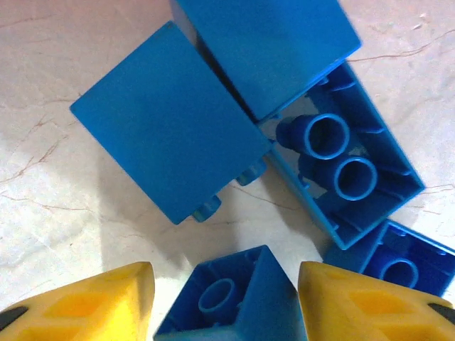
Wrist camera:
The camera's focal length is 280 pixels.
(1) How would you describe where the blue brick seen at 161,113 is, relative to the fingers, on all three gripper axes, in cm? Positive means right and up and forward.
Solution: -1.5, +5.6, -0.3
(2) what depth is the small blue lego seen at 215,296 at
(Unit: cm)
Solution: 8.5
